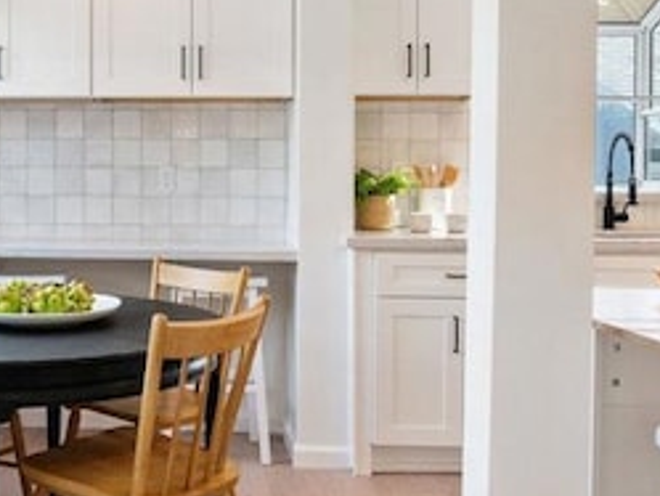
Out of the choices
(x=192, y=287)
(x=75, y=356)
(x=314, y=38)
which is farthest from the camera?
(x=314, y=38)

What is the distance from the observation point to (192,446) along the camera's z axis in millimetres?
2150

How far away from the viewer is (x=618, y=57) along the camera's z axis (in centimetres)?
443

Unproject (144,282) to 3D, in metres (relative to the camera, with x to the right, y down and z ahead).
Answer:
(-0.88, 0.16, 3.92)

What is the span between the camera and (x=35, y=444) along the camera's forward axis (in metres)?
3.55

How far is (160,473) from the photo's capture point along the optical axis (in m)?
2.03

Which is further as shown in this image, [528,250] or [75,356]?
[75,356]

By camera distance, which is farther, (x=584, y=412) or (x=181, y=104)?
(x=181, y=104)

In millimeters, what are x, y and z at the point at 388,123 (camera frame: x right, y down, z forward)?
(243, -587, 4075)

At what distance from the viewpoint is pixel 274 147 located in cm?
403

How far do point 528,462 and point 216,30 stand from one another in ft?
8.27

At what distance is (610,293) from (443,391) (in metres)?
1.47

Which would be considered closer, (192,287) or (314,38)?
(192,287)

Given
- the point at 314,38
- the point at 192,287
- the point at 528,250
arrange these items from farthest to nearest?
the point at 314,38, the point at 192,287, the point at 528,250

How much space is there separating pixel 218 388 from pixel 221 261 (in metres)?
1.34

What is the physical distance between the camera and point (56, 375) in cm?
187

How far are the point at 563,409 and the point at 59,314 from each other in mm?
1271

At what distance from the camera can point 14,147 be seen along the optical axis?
12.5 ft

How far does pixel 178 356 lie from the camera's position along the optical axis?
1832 millimetres

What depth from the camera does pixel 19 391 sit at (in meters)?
1.83

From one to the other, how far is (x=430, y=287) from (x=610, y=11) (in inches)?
71.0

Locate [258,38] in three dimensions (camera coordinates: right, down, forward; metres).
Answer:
(-0.32, -0.91, 3.65)

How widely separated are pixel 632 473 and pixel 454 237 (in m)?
1.83
